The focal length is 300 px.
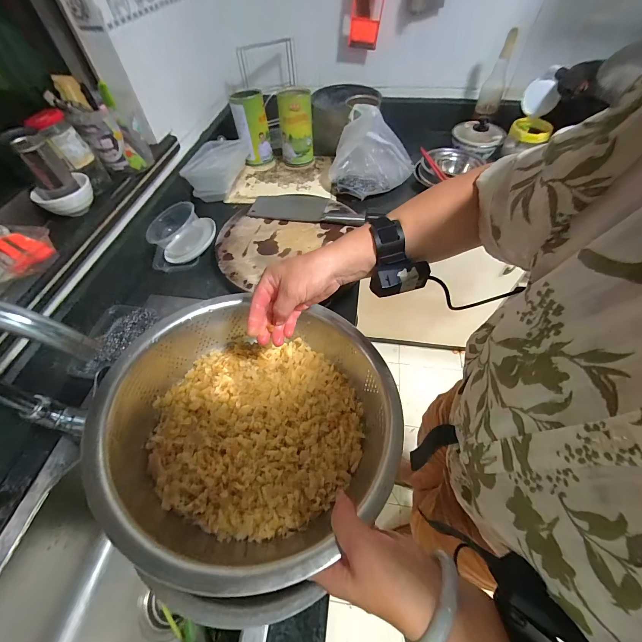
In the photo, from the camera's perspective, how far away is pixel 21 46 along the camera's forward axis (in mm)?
529

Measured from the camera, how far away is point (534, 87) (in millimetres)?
919

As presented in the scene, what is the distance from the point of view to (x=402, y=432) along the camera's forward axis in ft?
1.147

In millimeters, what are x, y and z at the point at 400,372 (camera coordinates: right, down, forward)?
(396, 254, 1471)

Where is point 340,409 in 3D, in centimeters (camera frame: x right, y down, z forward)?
(2.6, 12.0, 40.0)

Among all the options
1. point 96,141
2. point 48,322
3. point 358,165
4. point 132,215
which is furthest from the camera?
point 358,165

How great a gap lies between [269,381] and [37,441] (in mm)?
472

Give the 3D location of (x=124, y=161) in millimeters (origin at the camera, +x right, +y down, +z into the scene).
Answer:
(-435, -354, 654)

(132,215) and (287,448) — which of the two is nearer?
(287,448)

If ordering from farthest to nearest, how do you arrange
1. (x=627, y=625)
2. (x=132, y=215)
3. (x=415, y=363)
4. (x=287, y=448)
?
(x=415, y=363), (x=132, y=215), (x=287, y=448), (x=627, y=625)

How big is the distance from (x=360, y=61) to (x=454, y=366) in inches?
53.53

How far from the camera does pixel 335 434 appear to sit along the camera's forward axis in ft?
1.232

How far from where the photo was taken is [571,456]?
8.06 inches

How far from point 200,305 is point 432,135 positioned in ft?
4.154

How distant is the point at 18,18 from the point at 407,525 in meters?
1.622

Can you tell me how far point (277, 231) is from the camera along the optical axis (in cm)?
75.5

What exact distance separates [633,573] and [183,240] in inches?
33.93

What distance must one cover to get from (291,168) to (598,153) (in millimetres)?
913

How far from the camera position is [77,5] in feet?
1.844

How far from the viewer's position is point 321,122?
3.225 ft

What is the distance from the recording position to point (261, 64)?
108.0cm

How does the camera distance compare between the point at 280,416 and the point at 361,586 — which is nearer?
the point at 361,586

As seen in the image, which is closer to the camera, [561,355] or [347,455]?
[561,355]
